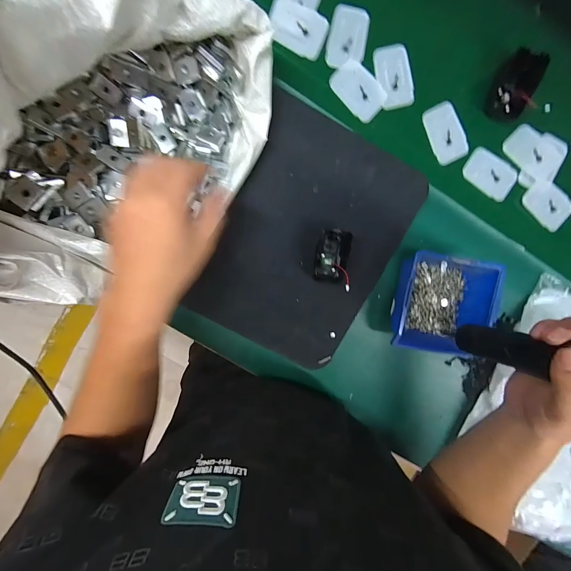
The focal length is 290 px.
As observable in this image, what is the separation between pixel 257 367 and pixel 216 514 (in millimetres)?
220

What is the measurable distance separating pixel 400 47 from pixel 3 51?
1.316 feet

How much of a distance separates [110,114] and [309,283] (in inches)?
11.99

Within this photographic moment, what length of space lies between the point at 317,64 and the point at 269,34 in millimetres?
94

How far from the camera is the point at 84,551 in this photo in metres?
0.163

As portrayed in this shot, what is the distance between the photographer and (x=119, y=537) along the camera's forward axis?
0.555 ft

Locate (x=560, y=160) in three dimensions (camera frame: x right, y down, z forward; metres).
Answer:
(0.360, -0.164, 0.376)

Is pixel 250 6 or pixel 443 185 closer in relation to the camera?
pixel 250 6

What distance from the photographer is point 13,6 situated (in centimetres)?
16.5

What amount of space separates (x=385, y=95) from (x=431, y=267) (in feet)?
0.752

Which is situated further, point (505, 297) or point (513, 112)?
point (505, 297)

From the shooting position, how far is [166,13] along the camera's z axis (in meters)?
0.230

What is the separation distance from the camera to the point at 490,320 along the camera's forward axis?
346 mm

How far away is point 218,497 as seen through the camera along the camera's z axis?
18.8 cm

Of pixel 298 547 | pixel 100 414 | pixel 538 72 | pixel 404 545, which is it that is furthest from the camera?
pixel 538 72

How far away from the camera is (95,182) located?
303mm

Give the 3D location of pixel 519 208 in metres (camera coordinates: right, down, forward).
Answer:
(0.320, -0.106, 0.393)

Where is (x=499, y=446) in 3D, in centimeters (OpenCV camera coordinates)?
(20.5, 15.5, 27.5)

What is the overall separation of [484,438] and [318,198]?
324 millimetres

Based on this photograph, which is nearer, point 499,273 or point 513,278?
point 499,273

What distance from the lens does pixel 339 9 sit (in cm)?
35.4

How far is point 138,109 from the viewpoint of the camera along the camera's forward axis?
1.033ft

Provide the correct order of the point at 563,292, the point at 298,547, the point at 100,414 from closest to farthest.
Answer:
the point at 298,547
the point at 100,414
the point at 563,292
